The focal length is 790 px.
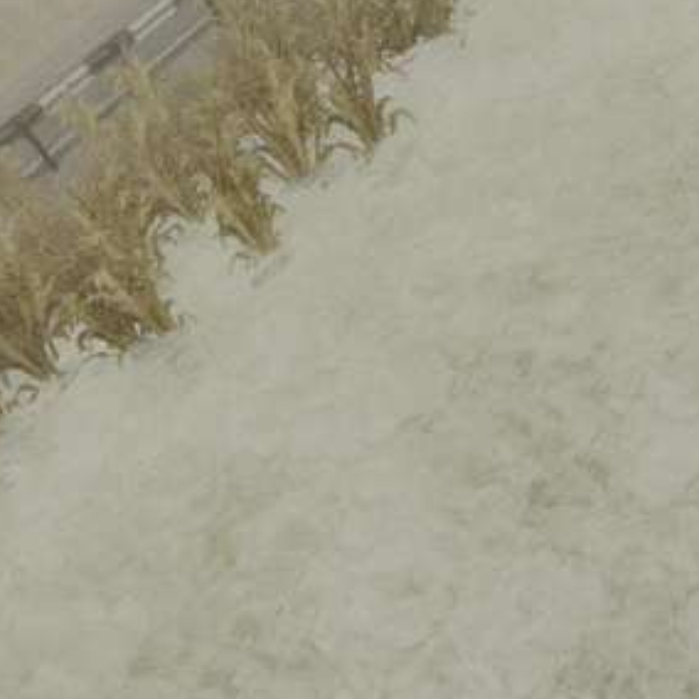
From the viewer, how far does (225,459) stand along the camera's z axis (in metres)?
6.58

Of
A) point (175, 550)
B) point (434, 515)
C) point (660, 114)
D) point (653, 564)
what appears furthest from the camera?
point (660, 114)

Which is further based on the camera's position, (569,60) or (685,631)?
(569,60)

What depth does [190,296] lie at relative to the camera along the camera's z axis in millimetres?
8810

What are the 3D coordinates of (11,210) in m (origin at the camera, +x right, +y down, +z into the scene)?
(-4.18, -1.71, 9.35)

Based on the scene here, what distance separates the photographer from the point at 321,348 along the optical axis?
710 centimetres

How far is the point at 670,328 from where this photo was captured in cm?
558

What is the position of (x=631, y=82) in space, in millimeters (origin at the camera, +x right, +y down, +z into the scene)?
(2768, -2664, 8007)

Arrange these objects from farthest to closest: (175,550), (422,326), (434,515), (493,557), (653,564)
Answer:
(422,326)
(175,550)
(434,515)
(493,557)
(653,564)

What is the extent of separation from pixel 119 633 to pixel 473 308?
3737mm

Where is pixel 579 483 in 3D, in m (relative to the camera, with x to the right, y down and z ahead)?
(1.40, 0.83, 5.01)

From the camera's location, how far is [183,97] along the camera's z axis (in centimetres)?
1116

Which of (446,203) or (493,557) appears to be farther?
(446,203)

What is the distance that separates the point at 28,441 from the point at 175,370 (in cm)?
167

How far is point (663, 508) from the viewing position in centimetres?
466

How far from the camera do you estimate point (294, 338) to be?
7.39 m

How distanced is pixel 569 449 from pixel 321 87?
23.6 feet

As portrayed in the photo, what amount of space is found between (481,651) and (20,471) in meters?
5.24

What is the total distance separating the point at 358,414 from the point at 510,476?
1.46 metres

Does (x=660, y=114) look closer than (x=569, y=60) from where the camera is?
Yes

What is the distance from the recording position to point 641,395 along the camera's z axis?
5.29m

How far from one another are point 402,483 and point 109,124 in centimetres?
569

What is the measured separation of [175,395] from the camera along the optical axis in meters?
7.56
